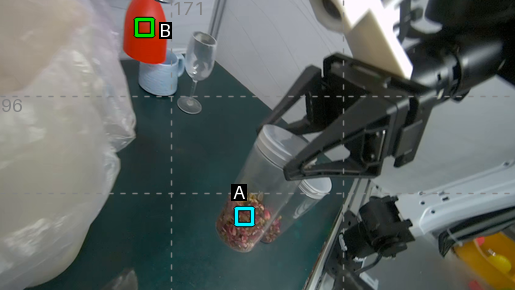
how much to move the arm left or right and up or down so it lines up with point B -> Left by 16.3 cm and up by 12.6 cm.
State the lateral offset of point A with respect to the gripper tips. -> Right by 0.9 cm.
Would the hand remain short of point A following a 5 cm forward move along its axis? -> Yes.
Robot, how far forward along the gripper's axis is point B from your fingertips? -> Approximately 37.1 cm.
